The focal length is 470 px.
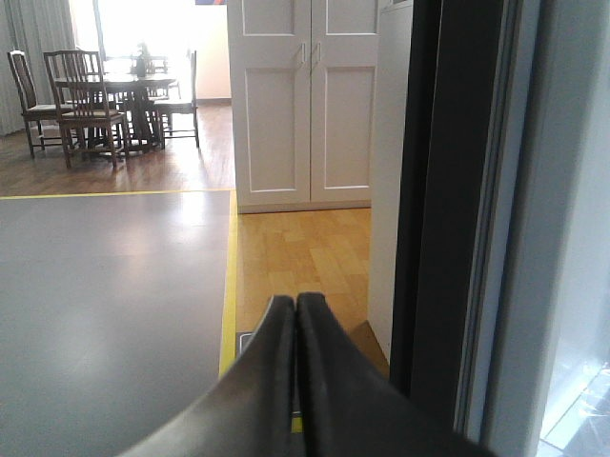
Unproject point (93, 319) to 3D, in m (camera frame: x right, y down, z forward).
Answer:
(-0.783, 0.438, 1.861)

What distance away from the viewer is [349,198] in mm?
2992

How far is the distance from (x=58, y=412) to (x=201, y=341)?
19.18 inches

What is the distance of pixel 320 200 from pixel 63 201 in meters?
1.816

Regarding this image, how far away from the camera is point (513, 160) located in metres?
0.259

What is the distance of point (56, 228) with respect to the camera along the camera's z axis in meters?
2.840

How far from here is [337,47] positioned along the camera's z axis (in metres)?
2.681

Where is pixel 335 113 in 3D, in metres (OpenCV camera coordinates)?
(0.253, -0.563, 2.811)

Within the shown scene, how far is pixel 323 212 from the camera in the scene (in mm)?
2953

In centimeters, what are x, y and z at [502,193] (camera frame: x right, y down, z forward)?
(11.6, -0.8, 26.3)

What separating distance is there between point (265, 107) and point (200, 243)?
0.879m

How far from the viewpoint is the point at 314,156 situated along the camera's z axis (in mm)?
2890

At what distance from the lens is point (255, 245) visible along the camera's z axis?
250.1 centimetres

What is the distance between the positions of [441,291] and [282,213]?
2.660m

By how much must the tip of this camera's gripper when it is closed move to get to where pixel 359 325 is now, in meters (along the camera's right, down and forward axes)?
(0.249, 0.412, 1.655)

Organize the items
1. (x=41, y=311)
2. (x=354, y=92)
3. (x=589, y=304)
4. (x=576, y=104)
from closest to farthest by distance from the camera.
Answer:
(x=576, y=104), (x=589, y=304), (x=41, y=311), (x=354, y=92)

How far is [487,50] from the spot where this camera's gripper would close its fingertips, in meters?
0.197

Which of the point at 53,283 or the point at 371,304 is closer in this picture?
the point at 371,304

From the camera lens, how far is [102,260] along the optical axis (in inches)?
93.85

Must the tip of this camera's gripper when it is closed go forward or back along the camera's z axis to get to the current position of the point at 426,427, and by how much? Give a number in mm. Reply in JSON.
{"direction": "back", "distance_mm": 58}

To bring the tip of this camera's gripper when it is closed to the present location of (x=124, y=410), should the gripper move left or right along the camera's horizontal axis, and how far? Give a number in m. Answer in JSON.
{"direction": "left", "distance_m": 0.495}

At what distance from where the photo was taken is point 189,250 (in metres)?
2.457

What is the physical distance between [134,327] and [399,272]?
1.663m

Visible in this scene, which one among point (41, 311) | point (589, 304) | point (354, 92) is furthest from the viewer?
point (354, 92)

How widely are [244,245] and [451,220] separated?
2.259 metres

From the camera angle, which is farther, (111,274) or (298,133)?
(298,133)

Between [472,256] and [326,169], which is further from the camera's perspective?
[326,169]
